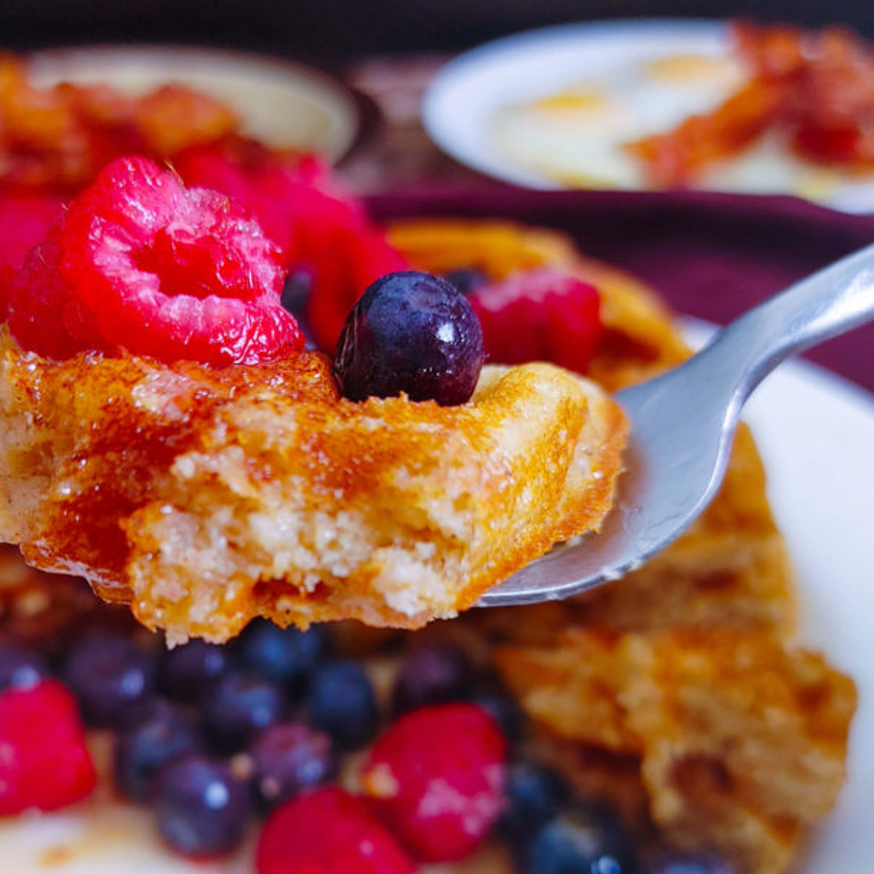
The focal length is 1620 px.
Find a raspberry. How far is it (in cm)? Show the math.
Pixel: (152, 276)
Endpoints: (26, 264), (279, 287)
Apparent span = sqrt((279 - 26)**2 + (287 - 264)**2) = 254 px
True span ~ 2.2 cm
Depth = focal length * true span / apparent span = 1620 * 2.2 / 254 = 14.0 cm
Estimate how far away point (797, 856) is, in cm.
17.6
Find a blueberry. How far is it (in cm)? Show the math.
Pixel: (409, 342)
Endpoints: (335, 350), (482, 333)
Apparent span = sqrt((482 - 335)**2 + (350 - 333)**2) = 148 px
True span ~ 1.3 cm
Depth = focal length * true span / apparent span = 1620 * 1.3 / 148 = 14.2 cm
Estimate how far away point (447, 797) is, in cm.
18.5
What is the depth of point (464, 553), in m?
0.138
